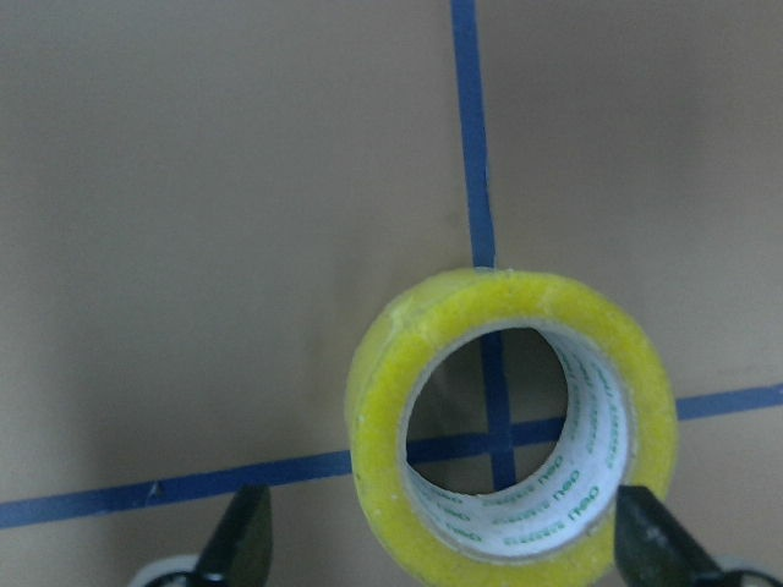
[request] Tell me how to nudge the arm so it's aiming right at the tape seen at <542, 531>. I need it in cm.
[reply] Right: 4.1 cm and down: 3.4 cm
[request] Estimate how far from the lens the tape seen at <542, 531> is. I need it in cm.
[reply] Roughly 20.8 cm
